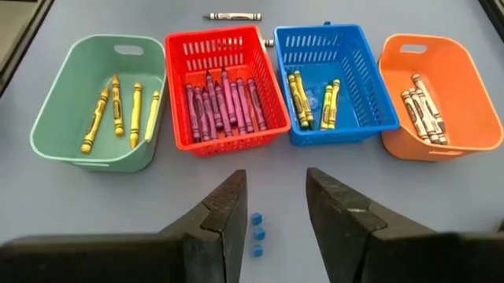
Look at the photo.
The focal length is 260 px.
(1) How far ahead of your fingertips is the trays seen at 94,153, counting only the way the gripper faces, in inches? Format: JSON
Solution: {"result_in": 6.5}
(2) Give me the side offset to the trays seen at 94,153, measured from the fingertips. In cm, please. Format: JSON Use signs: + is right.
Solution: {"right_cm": -18.7}
